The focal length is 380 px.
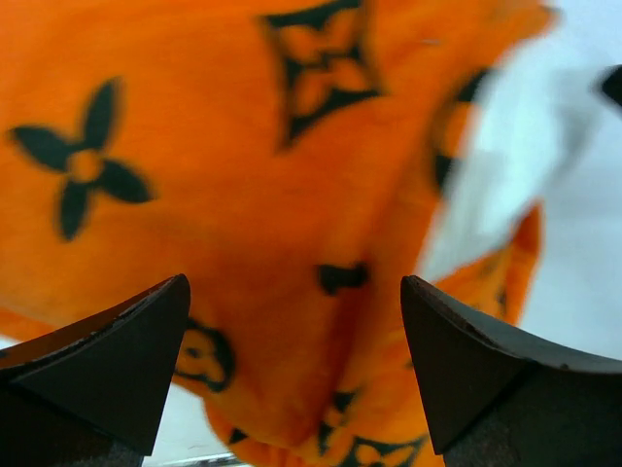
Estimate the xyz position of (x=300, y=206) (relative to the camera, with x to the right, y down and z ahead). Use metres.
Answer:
(-0.004, -0.013, 0.164)

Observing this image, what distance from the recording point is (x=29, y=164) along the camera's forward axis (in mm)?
152

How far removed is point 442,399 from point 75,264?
14.9cm

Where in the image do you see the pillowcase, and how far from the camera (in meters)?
[194,175], 0.156 meters

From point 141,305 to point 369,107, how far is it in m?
0.125

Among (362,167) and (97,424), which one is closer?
(97,424)

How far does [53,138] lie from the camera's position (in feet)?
0.497

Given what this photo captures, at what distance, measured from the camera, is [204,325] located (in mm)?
173

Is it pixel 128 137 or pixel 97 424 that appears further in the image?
pixel 128 137

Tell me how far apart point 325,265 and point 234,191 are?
0.164ft

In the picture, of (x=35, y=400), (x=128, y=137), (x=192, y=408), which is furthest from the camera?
(x=192, y=408)

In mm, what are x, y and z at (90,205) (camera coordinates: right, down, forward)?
(-90, -13, 156)

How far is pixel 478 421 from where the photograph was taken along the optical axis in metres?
0.082

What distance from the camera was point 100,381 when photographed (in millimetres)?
86

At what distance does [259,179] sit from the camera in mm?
161

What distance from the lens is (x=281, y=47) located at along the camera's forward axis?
0.544 feet

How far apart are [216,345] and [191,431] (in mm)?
232

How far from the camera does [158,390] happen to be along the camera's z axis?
4.70 inches
